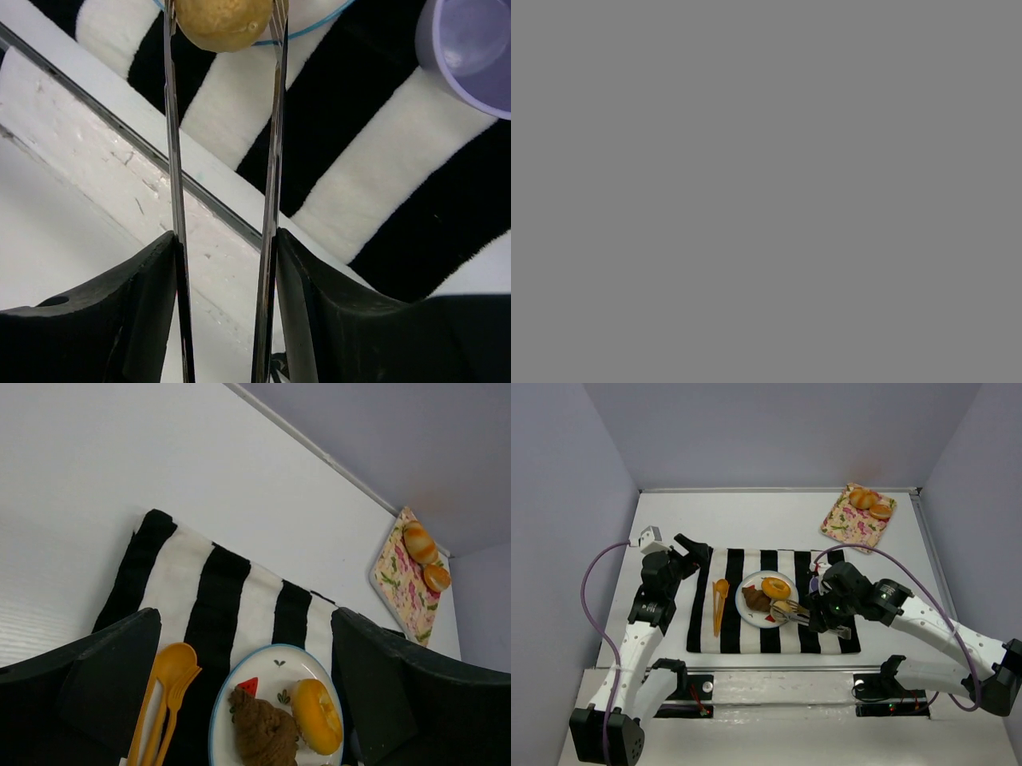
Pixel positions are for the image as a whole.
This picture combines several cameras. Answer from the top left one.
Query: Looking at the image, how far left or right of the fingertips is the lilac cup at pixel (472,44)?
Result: Centering the tool tip on the lilac cup at pixel (472,44) calls for a sideways translation of 0.148 m to the right.
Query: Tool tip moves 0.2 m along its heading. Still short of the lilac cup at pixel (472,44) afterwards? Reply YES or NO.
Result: NO
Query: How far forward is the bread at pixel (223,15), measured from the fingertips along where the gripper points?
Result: Measured along the approach axis, the fingertips are short of the bread at pixel (223,15) by 0.087 m.
